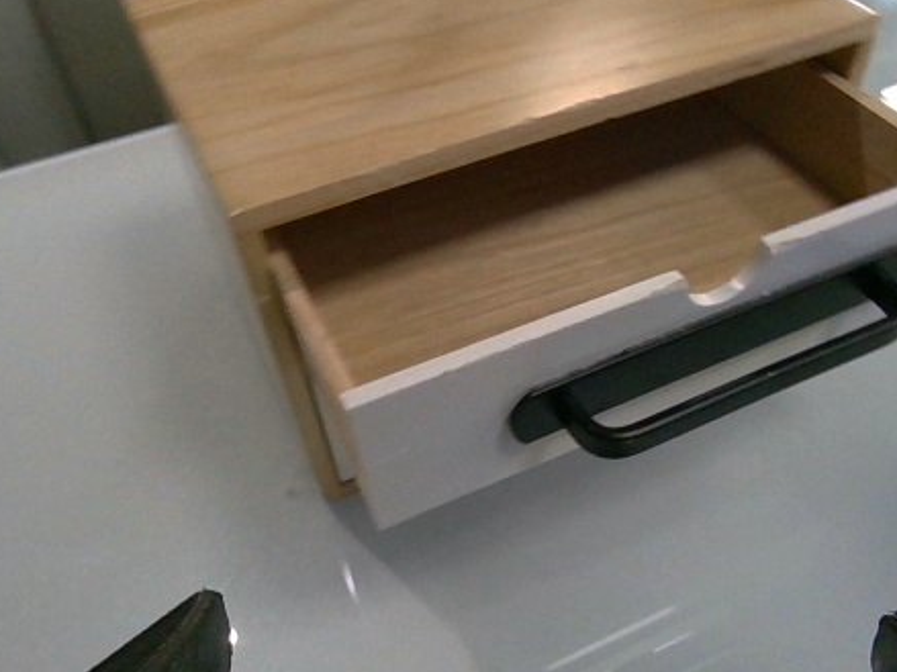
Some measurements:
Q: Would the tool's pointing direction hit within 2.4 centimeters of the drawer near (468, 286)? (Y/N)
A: N.
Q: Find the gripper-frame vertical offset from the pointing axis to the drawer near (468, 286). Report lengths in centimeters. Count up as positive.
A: -5.9
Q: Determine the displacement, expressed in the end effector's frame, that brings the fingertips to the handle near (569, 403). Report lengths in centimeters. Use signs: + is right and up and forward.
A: 2.8, -7.0, 20.6
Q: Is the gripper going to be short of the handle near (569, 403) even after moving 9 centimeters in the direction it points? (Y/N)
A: Y.
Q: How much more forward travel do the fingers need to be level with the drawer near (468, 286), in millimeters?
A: 313
